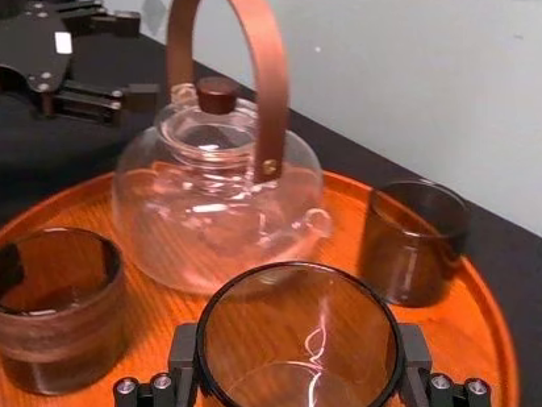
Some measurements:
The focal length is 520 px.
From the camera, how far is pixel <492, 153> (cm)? 44.9 cm
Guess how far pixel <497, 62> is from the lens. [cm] 41.8 cm
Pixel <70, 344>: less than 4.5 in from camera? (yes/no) no
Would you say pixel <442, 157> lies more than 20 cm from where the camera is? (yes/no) yes
